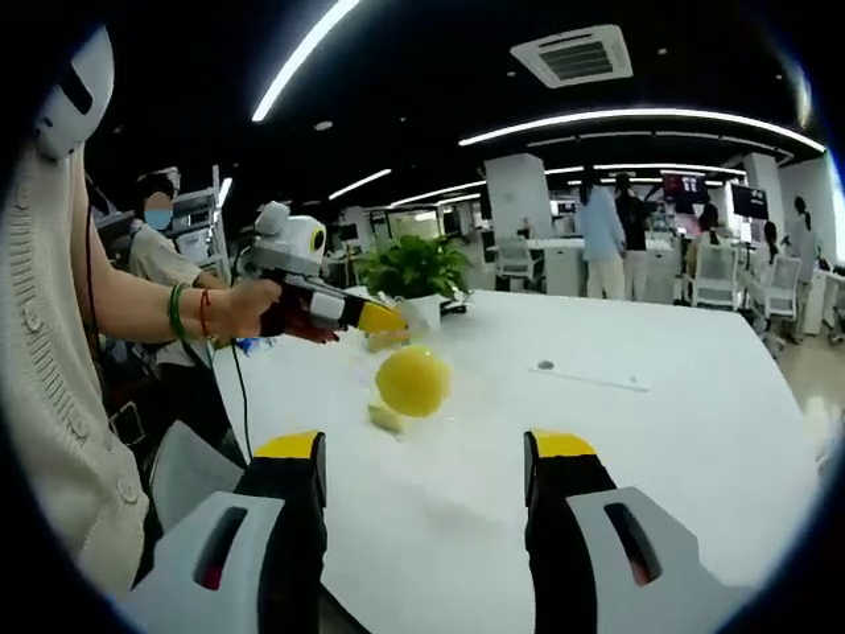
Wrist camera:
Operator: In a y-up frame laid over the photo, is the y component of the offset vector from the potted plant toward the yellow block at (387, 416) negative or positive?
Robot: negative
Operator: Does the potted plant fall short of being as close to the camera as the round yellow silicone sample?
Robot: yes
